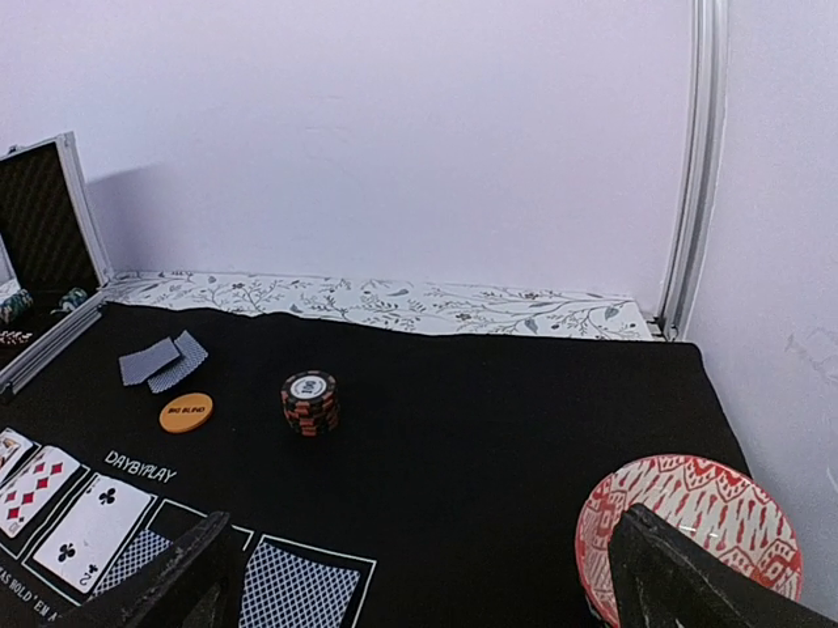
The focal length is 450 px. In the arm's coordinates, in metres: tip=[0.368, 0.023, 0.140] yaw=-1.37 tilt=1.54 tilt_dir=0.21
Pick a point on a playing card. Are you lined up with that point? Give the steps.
Playing card: pixel (83, 543)
Spot straight below the gripper: below the picture
Offset right in the picture ~ -0.222 m
Offset up in the picture ~ 0.053 m
Picture right, in the arm's axes = (cos(yaw), sin(yaw)) = (cos(-1.37), sin(-1.37)) = (0.199, -0.980)
Picture up, in the arm's axes = (-sin(yaw), cos(yaw)) = (0.980, 0.199)
Move = offset right * picture right + offset up * picture up = -0.222 * (0.199, -0.980) + 0.053 * (0.980, 0.199) = (0.008, 0.228) m
Target = tip + move = (0.368, 0.023) + (0.008, 0.228) = (0.376, 0.251) m
Length of the move = sqrt(0.008**2 + 0.228**2) = 0.228 m
Lined up (within 0.02 m)? 0.228 >= 0.02, so no
